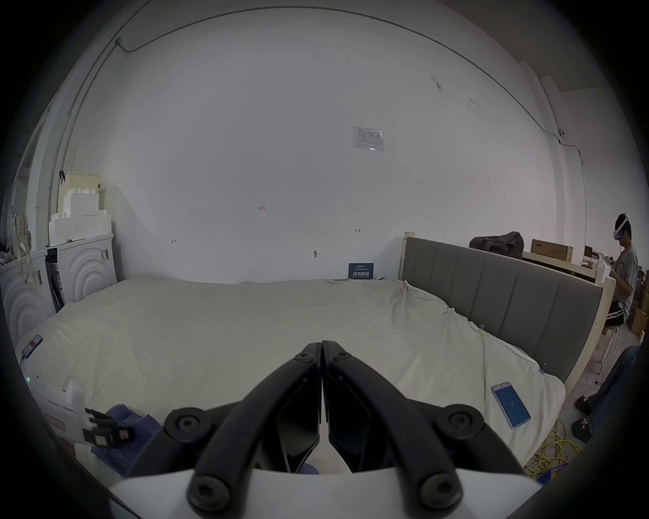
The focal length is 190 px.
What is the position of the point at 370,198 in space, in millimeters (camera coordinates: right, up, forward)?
(301, 399, 1190)

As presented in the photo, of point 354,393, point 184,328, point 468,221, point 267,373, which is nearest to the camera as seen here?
point 354,393

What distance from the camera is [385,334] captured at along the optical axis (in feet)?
1.996

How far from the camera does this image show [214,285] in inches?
40.26

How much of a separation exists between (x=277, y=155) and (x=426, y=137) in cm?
111.7

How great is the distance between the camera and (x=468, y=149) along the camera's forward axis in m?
1.223

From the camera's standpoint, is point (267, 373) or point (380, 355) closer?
point (267, 373)

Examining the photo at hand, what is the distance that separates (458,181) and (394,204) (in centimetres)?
70.2

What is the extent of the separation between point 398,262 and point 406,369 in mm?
967

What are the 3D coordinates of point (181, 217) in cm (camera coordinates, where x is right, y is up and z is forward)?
(-94.4, 28.1, 102.3)

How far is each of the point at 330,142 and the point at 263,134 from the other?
0.434m

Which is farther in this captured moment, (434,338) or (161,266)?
(161,266)

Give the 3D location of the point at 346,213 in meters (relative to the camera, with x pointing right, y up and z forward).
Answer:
(0.140, 0.295, 1.186)

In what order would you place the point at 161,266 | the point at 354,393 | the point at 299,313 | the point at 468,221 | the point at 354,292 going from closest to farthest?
the point at 354,393 < the point at 299,313 < the point at 354,292 < the point at 161,266 < the point at 468,221

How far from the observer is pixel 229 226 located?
3.577 ft

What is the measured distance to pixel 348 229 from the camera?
120.8 centimetres

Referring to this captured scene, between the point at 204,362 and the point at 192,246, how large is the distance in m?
0.926

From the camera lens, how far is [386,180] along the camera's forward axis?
118.0 centimetres

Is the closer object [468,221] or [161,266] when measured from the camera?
[161,266]

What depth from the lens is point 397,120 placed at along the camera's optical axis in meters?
1.098

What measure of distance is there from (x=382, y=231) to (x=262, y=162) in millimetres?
897

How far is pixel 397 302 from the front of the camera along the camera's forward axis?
829mm

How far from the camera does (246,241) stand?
1124mm
